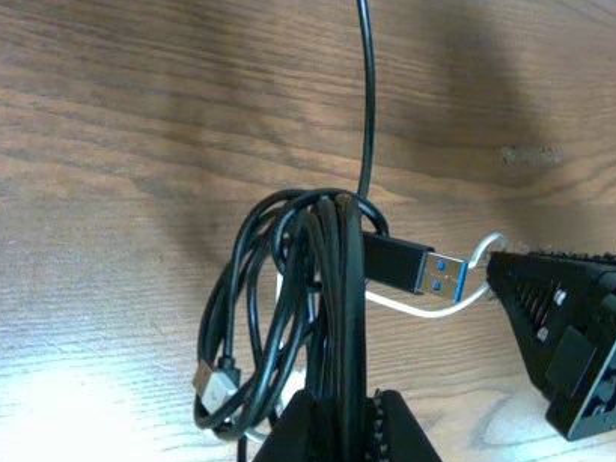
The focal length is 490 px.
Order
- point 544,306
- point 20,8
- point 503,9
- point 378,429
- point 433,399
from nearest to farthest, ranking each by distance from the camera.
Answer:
point 378,429
point 544,306
point 20,8
point 433,399
point 503,9

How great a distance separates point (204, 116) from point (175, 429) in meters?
0.197

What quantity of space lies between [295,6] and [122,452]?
1.009 feet

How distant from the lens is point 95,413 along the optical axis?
289mm

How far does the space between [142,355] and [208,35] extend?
202 millimetres

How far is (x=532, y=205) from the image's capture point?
0.451 m

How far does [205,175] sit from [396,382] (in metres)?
0.217

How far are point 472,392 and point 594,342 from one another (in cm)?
25.5

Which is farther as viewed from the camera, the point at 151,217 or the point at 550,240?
the point at 550,240

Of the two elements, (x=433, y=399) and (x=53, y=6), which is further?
(x=433, y=399)

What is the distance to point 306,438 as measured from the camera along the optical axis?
0.072 metres

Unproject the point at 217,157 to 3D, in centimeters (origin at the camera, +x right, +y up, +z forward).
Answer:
(-5.7, 4.7, 31.9)

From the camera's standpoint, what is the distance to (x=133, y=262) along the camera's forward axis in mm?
298

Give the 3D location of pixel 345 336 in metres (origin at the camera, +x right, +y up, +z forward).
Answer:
(0.007, -0.019, 0.088)

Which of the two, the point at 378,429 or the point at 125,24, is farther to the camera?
the point at 125,24

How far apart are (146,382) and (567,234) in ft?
1.340

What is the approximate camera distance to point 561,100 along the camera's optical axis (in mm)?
468

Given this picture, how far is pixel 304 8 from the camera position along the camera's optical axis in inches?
13.60

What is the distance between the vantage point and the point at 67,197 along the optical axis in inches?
11.13

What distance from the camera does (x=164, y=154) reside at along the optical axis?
1.000 feet

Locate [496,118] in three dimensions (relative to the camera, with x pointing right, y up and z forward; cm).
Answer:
(16.9, 10.1, 42.8)

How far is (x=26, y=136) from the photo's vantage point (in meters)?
0.274

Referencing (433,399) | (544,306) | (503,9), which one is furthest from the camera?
(503,9)
